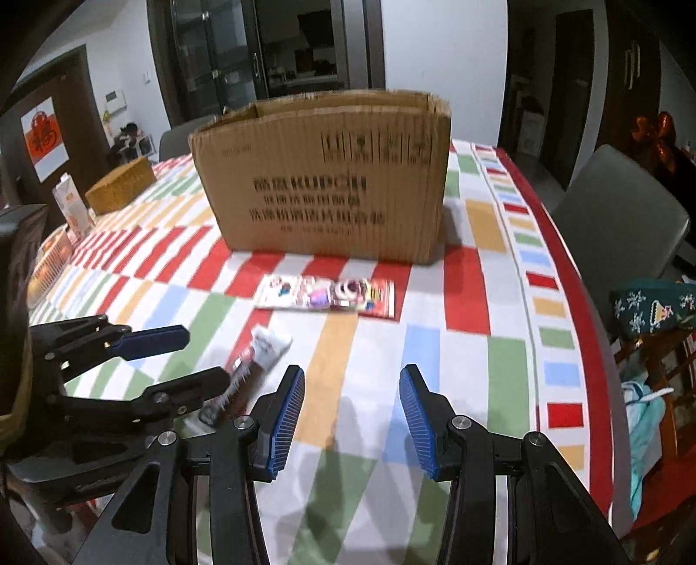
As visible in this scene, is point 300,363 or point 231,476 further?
point 300,363

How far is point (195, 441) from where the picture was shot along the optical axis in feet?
0.226

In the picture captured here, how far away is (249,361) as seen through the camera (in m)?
0.188

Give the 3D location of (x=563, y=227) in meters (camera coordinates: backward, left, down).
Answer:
(-0.563, -0.599, -0.202)

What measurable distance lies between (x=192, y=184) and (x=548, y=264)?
665mm

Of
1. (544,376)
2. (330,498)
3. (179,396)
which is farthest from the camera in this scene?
(544,376)

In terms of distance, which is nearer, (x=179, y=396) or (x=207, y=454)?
(x=207, y=454)

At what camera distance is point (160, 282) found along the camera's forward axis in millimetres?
279

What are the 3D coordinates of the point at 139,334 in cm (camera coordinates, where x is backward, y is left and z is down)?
(-13.1, 13.6, 2.2)

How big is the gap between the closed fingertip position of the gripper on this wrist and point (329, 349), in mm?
81

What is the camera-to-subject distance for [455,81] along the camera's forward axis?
888 millimetres

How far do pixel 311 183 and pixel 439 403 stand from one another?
191 millimetres

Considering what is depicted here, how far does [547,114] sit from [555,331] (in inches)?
138.05

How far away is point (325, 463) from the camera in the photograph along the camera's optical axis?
15.2 centimetres

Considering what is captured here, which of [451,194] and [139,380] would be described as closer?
[139,380]

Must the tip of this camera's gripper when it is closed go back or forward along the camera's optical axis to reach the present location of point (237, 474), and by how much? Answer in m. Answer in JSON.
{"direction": "back", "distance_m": 0.075}

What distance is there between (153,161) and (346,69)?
5.109ft

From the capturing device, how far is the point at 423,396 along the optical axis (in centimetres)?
9.5

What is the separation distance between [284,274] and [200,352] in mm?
114

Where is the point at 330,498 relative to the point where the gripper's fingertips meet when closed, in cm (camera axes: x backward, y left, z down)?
(-0.7, 1.5, 9.0)

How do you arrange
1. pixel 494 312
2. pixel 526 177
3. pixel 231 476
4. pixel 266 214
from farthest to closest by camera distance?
pixel 526 177, pixel 266 214, pixel 494 312, pixel 231 476

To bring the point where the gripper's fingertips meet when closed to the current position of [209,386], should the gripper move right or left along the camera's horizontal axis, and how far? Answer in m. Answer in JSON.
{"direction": "left", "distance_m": 0.078}

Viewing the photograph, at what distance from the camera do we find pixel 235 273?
10.79 inches

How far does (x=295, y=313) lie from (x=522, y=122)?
3.521 meters

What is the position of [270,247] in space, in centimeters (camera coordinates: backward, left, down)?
(-27.8, 8.8, -5.7)

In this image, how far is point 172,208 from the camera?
1.361ft

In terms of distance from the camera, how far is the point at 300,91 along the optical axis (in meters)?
2.602
